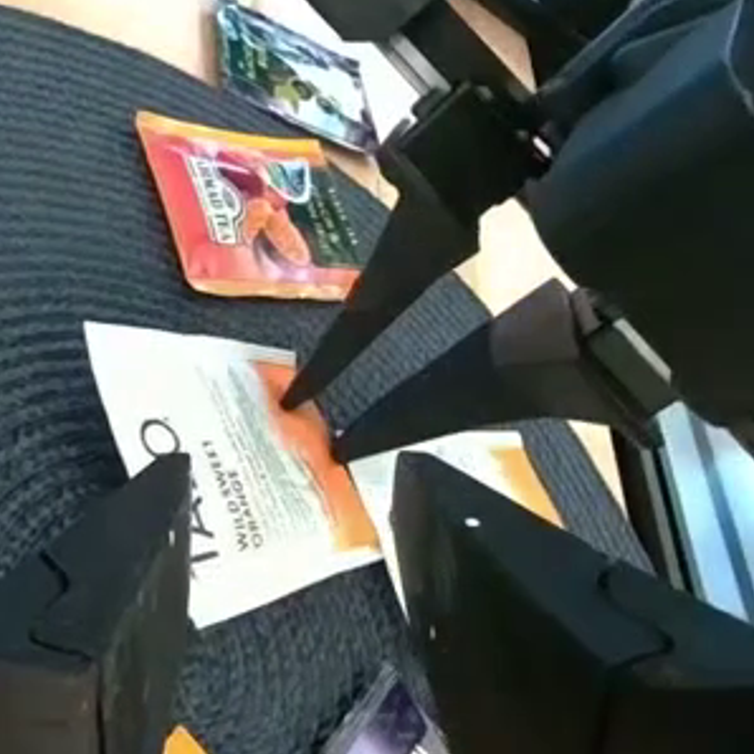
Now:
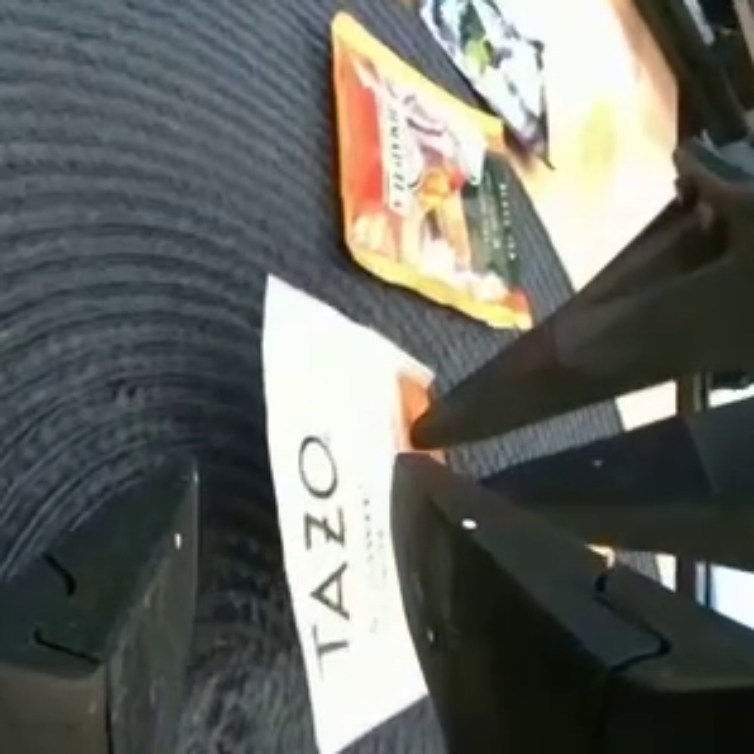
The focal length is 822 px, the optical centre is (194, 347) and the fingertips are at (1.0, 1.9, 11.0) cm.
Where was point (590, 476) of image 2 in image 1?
[415, 391]
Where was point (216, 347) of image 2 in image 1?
[88, 385]
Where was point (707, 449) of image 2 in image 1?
[495, 342]
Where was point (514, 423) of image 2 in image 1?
[335, 370]
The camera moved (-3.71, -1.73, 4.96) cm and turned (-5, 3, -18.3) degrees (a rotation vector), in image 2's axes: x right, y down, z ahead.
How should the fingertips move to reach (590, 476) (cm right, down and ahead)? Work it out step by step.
In image 1: (415, 391)
Lens distortion: small
Without the rotation = (415, 391) rotated by (5, -3, 18.3) degrees = (356, 380)
Disparity in x = 356 − 590 = -234 px
Pixels from centre = 356 − 194 = 162 px
Depth = (focal length × move right − pixels from centre × move ahead) / disparity = (822 × (-3.71) − 162 × 4.96) / (-234) = (-3049.62 − 803.52) / (-234) = -3853.14 / (-234) = 16.5 cm
Right of the camera = (x − centre x) × depth / focal length = (590 − 194) × 16.5 / 822 = 7.9 cm
Down from the camera = (y − centre y) × depth / focal length = (476 − 347) × 16.5 / 822 = 2.6 cm
From the fingertips = (right, down, depth) − fingertips = (7.9, 2.6, 16.5) − (1.0, 1.9, 11.0) = (6.9, 0.7, 5.5) cm
Between the fingers? no
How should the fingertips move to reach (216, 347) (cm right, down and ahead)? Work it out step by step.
In image 1: (88, 385)
Lens distortion: small
Without the rotation = (88, 385) rotated by (5, -3, 18.3) degrees = (49, 272)
Disparity in x = 49 − 216 = -167 px
Pixels from centre = 49 − 194 = -145 px
Depth = (focal length × move right − pixels from centre × move ahead) / disparity = (822 × (-3.71) − (-145) × 4.96) / (-167) = (-3049.62 − (-719.2)) / (-167) = -2330.42 / (-167) = 14.0 cm
Right of the camera = (x − centre x) × depth / focal length = (216 − 194) × 14.0 / 822 = 0.4 cm
Down from the camera = (y − centre y) × depth / focal length = (347 − 347) × 14.0 / 822 = 0.0 cm
From the fingertips = (right, down, depth) − fingertips = (0.4, 0.0, 14.0) − (1.0, 1.9, 11.0) = (-0.6, -1.9, 3.0) cm
Between the fingers? no
